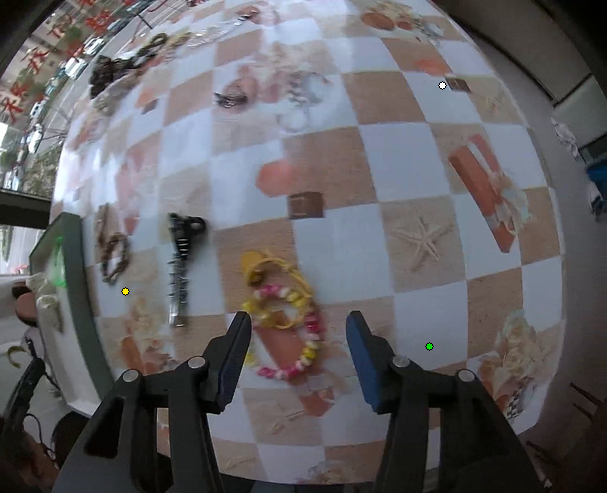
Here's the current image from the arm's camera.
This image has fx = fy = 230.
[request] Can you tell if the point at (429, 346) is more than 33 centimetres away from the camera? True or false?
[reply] false
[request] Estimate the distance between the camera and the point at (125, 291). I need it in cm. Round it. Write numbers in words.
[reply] twenty centimetres
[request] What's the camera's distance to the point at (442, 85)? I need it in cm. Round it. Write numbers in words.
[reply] fifteen centimetres
